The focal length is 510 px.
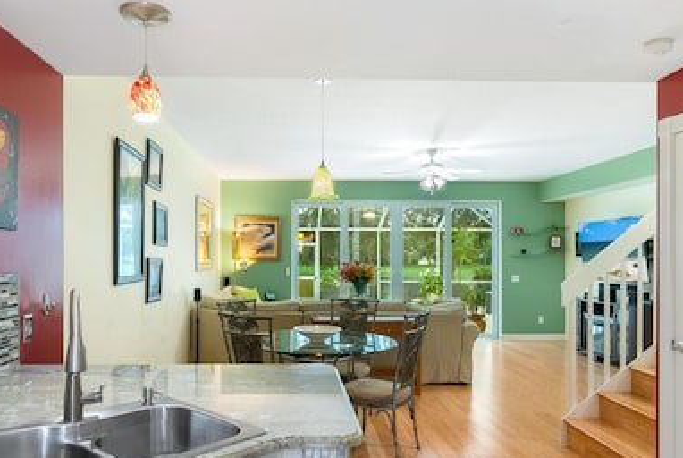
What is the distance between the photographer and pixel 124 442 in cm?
153

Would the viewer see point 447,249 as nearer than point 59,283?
No

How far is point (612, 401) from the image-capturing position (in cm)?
361

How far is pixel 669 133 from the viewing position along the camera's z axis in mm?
2802

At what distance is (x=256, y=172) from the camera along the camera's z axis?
793 cm

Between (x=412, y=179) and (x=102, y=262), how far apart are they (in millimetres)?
6115

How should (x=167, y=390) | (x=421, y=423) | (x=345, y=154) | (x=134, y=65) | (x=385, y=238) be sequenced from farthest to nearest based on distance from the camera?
(x=385, y=238) > (x=345, y=154) > (x=421, y=423) > (x=134, y=65) > (x=167, y=390)

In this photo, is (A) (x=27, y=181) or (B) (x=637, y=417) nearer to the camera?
(A) (x=27, y=181)

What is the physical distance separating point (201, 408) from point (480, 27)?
1.86 m

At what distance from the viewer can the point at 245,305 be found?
481cm

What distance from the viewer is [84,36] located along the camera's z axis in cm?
222

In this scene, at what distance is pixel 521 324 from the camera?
8.69 meters

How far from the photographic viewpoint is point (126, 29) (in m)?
2.19

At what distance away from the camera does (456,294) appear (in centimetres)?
877

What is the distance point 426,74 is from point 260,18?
1.01m

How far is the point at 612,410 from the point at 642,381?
0.28m

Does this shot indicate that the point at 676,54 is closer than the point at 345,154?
Yes

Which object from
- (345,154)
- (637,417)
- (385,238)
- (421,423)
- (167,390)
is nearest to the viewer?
(167,390)

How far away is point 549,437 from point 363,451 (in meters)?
1.46

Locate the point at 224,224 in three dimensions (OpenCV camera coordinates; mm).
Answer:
(-1997, -63, 8476)

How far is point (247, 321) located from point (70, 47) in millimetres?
1980

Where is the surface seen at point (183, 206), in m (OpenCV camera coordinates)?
(-1.83, -0.25, 5.75)

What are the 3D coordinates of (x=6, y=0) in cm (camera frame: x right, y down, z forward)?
(-128, -87, 189)
